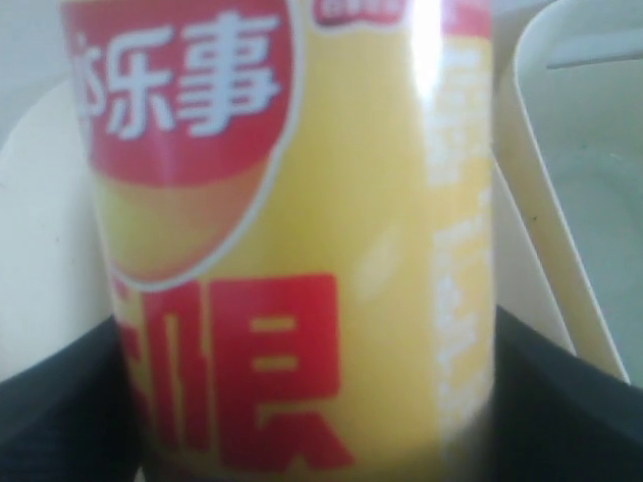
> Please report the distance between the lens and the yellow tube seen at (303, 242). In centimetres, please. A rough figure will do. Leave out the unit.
6
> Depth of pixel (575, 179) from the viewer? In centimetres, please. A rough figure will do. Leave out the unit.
35
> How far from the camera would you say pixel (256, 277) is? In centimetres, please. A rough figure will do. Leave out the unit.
6
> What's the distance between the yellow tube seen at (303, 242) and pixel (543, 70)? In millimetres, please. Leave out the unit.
278
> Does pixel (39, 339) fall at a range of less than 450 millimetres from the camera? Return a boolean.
true
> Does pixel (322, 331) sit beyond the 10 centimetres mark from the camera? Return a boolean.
false
